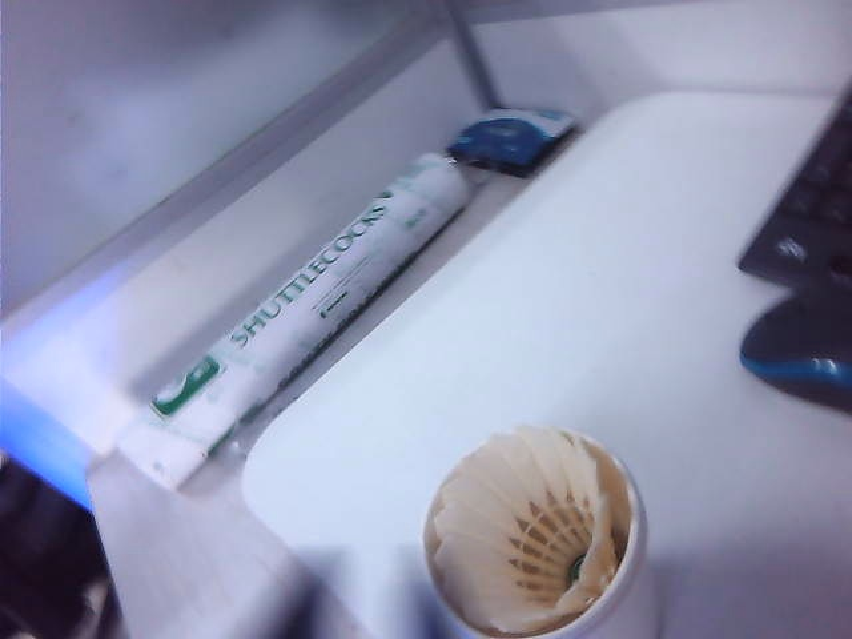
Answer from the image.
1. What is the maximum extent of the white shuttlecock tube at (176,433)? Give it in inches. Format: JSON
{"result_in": 15.4}
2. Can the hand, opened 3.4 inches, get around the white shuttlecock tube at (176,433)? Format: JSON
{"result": true}
